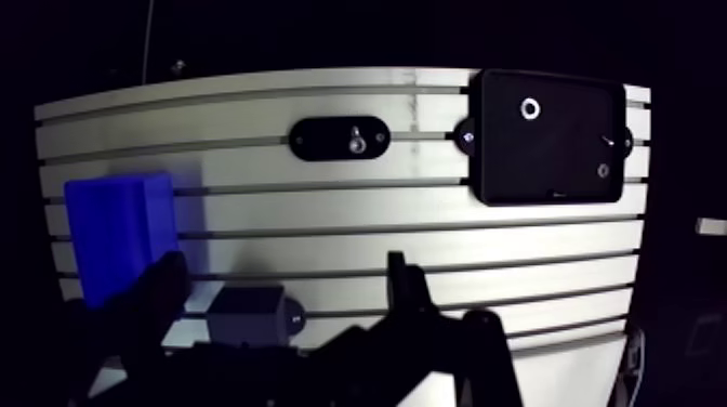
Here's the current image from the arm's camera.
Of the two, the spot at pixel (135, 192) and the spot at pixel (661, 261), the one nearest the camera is the spot at pixel (135, 192).
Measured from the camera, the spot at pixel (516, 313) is 486 mm away.
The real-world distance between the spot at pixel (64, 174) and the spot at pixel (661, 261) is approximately 2094 mm.
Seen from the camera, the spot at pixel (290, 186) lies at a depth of 445 mm.
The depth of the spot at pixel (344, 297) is 467 mm.
